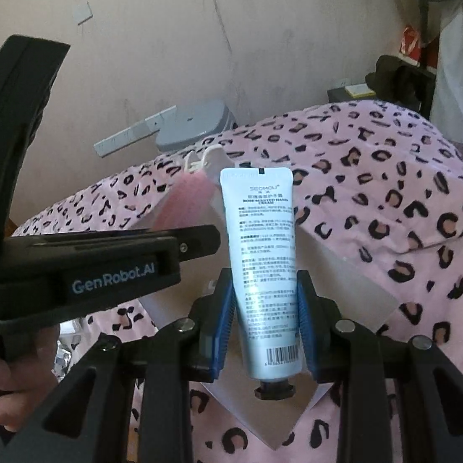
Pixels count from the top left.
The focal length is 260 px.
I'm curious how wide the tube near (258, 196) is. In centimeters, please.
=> 2.7 centimeters
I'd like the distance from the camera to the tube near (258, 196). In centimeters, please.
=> 12.2 centimeters
